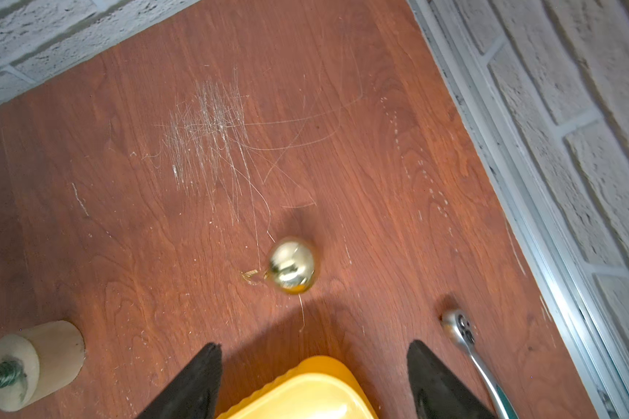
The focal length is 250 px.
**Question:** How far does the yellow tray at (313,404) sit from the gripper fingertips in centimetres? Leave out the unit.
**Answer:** 23.1

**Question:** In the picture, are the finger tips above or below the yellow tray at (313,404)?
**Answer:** above

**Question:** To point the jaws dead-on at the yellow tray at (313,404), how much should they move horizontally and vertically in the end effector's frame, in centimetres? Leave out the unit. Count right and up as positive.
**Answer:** (-0.4, -21.0)

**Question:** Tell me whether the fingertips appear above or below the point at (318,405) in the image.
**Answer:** above

